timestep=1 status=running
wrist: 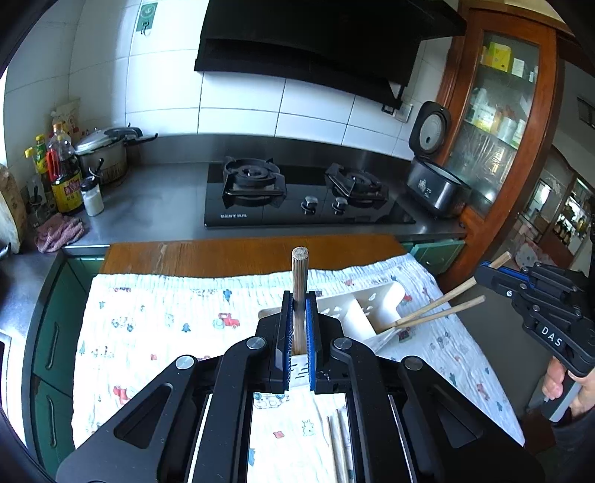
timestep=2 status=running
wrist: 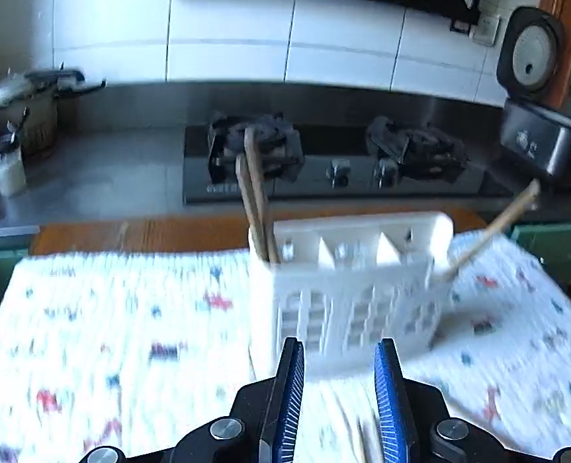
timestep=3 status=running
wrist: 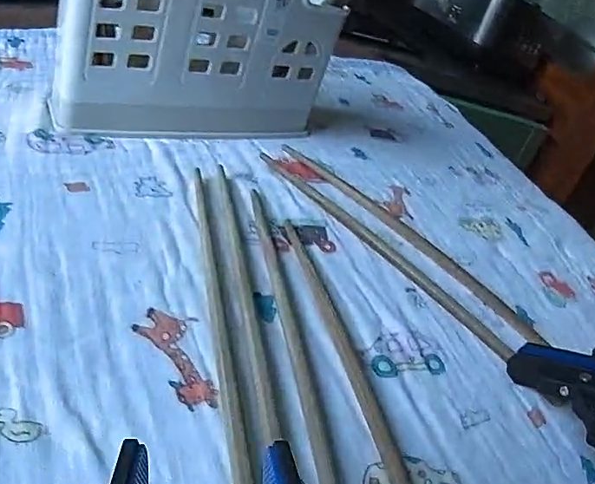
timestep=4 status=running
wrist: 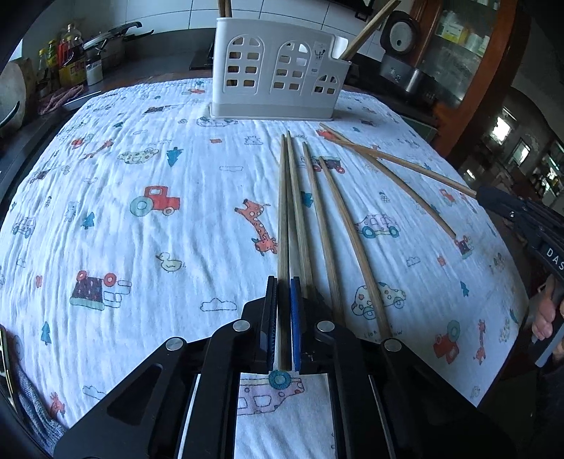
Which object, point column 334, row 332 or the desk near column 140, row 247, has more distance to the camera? Given point column 334, row 332 and the desk near column 140, row 247, the farther one from the lens is the desk near column 140, row 247.
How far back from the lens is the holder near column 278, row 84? From the look of it, the holder near column 278, row 84 is 0.240 m from the camera.
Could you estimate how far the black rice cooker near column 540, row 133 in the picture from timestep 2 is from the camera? Along the camera's viewing axis, the black rice cooker near column 540, row 133 in the picture from timestep 2 is 0.912 m out.
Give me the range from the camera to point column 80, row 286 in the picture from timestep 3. The camera sees point column 80, row 286 in the picture from timestep 3 at a depth of 0.218 m.
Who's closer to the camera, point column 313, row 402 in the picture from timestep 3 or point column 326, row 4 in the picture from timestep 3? In the comparison between point column 313, row 402 in the picture from timestep 3 and point column 326, row 4 in the picture from timestep 3, the closer to the camera is point column 313, row 402 in the picture from timestep 3.
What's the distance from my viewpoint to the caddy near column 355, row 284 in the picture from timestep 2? Relative to the camera, the caddy near column 355, row 284 in the picture from timestep 2 sits at a depth of 0.319 m.
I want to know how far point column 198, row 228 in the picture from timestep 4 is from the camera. The camera depth at point column 198, row 228 in the picture from timestep 4 is 0.151 m.
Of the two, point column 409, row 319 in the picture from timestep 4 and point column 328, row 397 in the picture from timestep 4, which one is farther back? Comparing how far point column 409, row 319 in the picture from timestep 4 and point column 328, row 397 in the picture from timestep 4 are from the camera, the farther is point column 409, row 319 in the picture from timestep 4.
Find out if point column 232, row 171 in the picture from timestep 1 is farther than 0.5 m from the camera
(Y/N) Y
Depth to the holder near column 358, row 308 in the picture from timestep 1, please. Seen from the camera, the holder near column 358, row 308 in the picture from timestep 1 lies at a depth of 0.273 m.
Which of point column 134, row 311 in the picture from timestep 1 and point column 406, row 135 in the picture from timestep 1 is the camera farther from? Given point column 134, row 311 in the picture from timestep 1 and point column 406, row 135 in the picture from timestep 1, the farther one from the lens is point column 406, row 135 in the picture from timestep 1.
